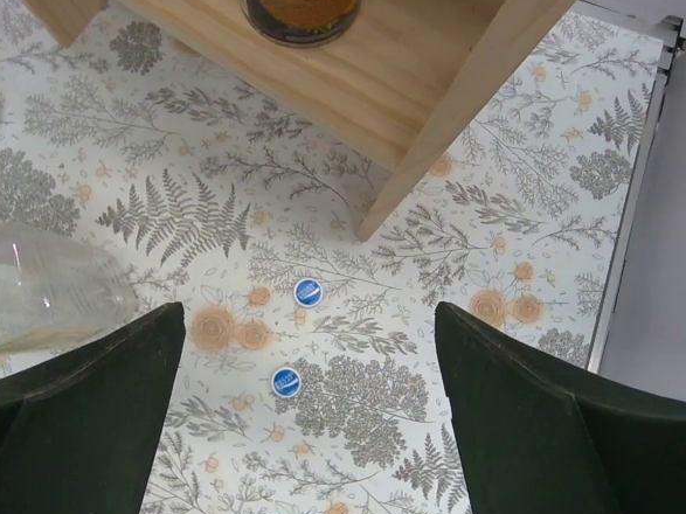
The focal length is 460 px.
**Question:** Along the tool's pointing axis, how far past the tip is the blue label @ (x=286, y=382)?
A) 5.7cm
B) 10.6cm
**Answer:** B)

**Question:** if the hand moves 8cm straight ahead, does it still fall short of the bottle @ (x=297, y=6)
A) Yes
B) No
**Answer:** A)

**Question:** What lateral offset do the fingertips have to make up to be aligned with the blue label @ (x=286, y=382)?
A) 2.3cm to the right
B) 2.3cm to the left
**Answer:** B)

**Question:** pointing line of jaws within 1cm of the bottle @ (x=297, y=6)
A) No
B) Yes
**Answer:** A)

